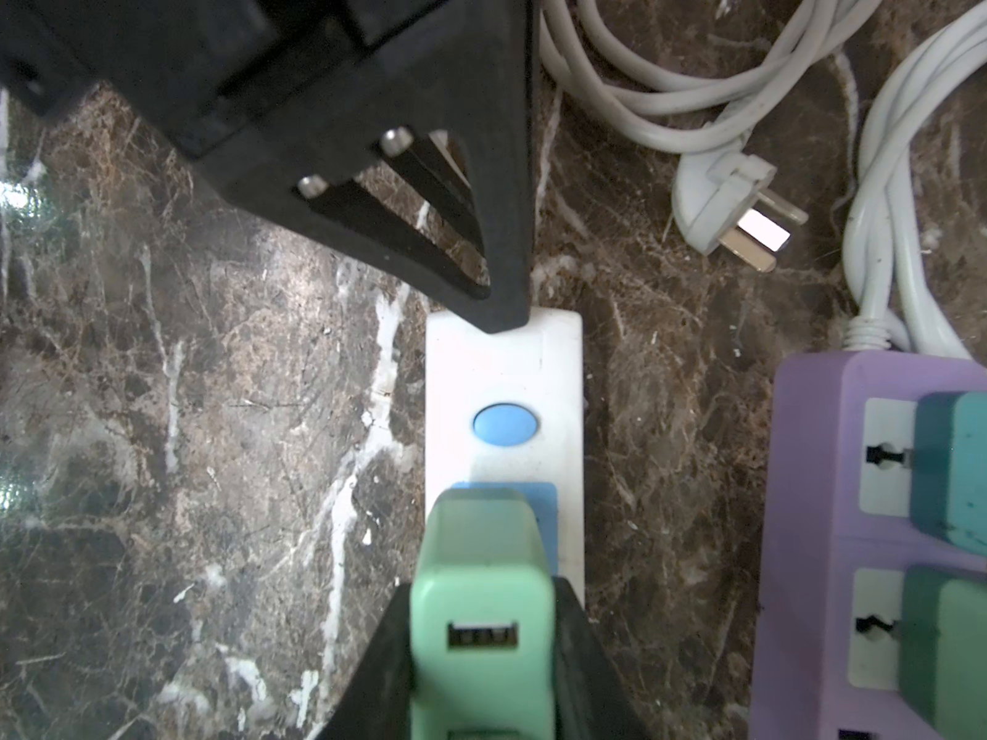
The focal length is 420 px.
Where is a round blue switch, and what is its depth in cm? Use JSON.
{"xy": [506, 422], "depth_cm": 12.8}
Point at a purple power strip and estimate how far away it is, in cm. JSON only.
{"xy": [823, 541], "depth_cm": 13.1}
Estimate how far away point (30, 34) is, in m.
0.05
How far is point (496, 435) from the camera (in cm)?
12.8
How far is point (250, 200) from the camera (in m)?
0.08
